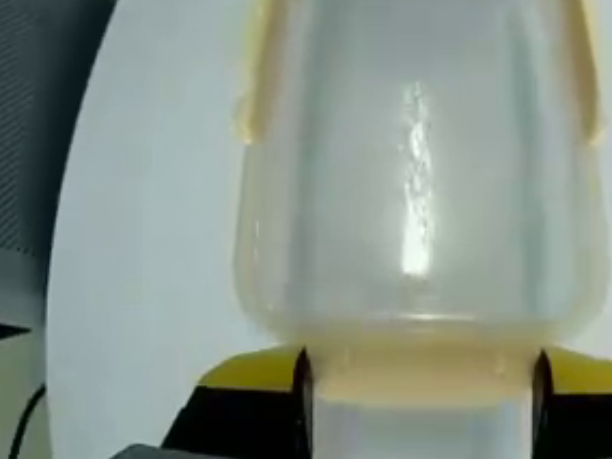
Which one is more distant from the lens: the surface at column 164, row 119 or the surface at column 550, row 233?
[1] the surface at column 550, row 233
[2] the surface at column 164, row 119
-> 2
Who is nearer to the camera, the surface at column 501, row 257 or the surface at column 408, row 369?
[1] the surface at column 501, row 257
[2] the surface at column 408, row 369
-> 2
How far from the camera would you say the surface at column 169, row 416 is?
[1] 444 mm
[2] 208 mm
-> 2
